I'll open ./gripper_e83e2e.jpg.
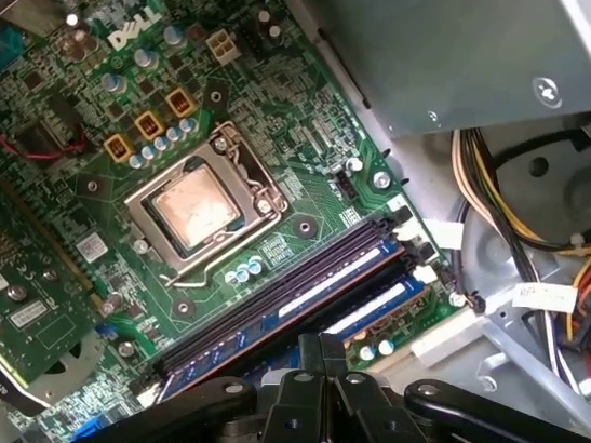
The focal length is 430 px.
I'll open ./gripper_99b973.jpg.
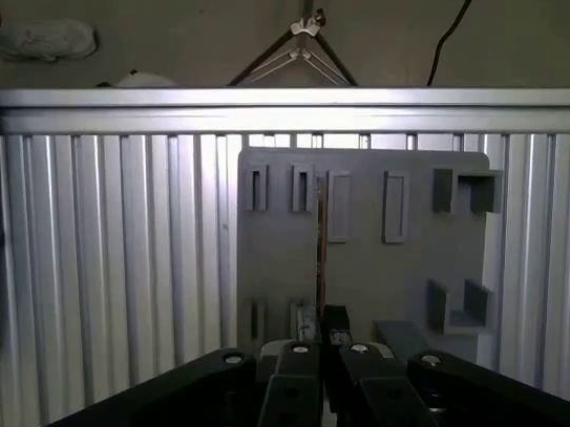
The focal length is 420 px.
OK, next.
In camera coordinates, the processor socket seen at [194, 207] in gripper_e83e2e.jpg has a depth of 8 inches.
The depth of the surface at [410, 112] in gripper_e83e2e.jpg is 6 inches.
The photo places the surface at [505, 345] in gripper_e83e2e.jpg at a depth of 8 inches.
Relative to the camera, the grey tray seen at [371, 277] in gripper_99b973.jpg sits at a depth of 14 inches.
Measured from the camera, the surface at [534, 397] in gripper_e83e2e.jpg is 10 inches away.
